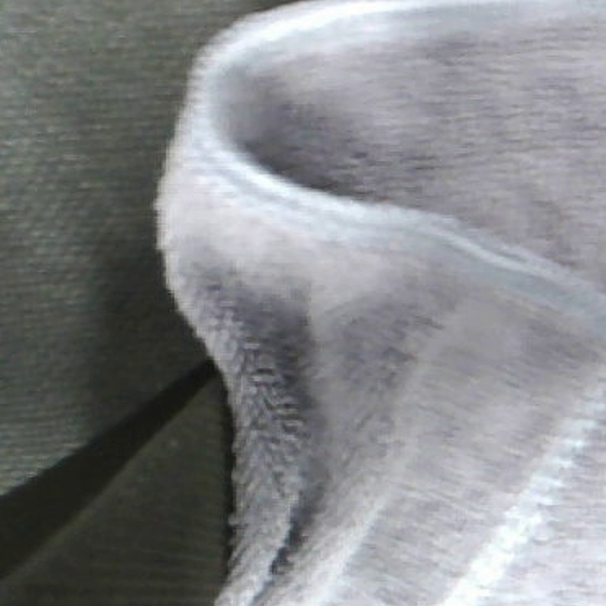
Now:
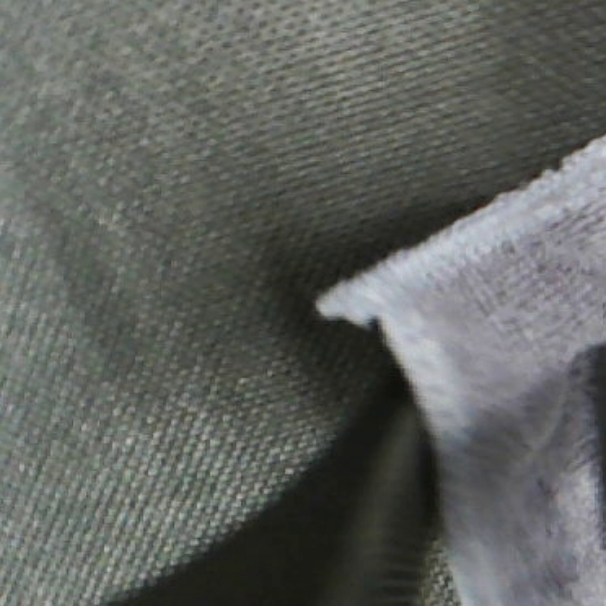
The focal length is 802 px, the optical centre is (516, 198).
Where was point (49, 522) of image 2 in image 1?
out of view
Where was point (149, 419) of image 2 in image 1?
out of view
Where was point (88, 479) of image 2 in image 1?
out of view
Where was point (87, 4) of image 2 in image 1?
out of view
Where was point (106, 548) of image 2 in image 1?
out of view
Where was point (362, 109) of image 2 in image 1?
out of view
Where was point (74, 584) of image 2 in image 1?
out of view
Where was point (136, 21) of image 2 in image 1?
out of view
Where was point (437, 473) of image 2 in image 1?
on the gripper
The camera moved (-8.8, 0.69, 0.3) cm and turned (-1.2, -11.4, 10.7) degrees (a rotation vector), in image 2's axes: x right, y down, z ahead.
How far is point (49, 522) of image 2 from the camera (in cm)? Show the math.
Same point in image 1: out of view, so can't triangulate
Estimated depth ≈ 13.6 cm
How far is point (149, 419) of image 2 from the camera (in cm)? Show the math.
Same point in image 1: out of view, so can't triangulate
Estimated depth ≈ 13.1 cm
